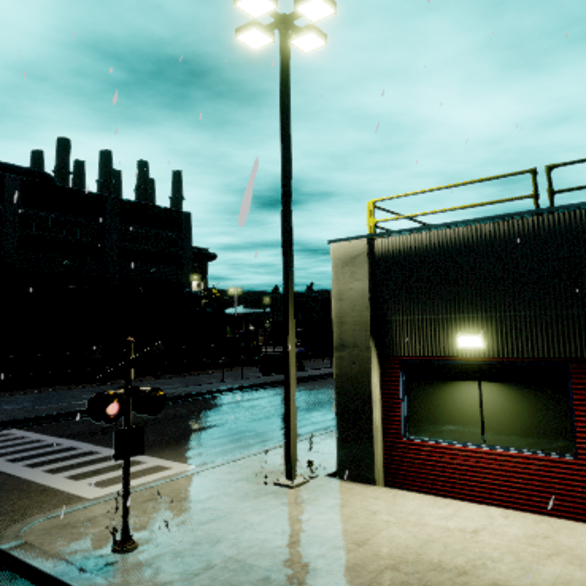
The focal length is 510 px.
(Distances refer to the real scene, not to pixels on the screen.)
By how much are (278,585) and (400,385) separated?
4.57 metres

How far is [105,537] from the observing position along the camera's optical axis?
8.20m

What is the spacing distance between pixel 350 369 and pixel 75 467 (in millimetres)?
7868

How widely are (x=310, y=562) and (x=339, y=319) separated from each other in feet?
15.9

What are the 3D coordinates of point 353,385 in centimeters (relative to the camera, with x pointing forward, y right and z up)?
(1039, 127, -184)

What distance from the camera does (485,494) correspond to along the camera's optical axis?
8817mm

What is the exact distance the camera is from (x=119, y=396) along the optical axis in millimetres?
7475

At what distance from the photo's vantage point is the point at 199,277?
2867 inches

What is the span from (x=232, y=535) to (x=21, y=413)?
16.8 m

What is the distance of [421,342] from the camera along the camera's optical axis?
9.67 meters

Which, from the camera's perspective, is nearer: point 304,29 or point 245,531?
point 245,531

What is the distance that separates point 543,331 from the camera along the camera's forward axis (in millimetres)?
8246

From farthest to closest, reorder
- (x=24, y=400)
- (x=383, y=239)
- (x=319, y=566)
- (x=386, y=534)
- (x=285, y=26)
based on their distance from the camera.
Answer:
(x=24, y=400), (x=285, y=26), (x=383, y=239), (x=386, y=534), (x=319, y=566)

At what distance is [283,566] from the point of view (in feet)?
22.6

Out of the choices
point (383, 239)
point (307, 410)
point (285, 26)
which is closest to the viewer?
point (383, 239)

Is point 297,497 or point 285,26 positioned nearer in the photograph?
point 297,497

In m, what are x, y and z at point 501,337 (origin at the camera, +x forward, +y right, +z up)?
(8.70, 3.67, -0.76)

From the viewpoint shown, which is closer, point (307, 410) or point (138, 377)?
point (307, 410)

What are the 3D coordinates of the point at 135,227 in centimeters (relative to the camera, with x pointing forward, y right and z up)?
(4687, -1397, 605)

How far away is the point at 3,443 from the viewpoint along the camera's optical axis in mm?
17015

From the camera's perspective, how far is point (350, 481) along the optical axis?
10.4 metres

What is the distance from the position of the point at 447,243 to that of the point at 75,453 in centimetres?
1204

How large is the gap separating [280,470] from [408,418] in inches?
128
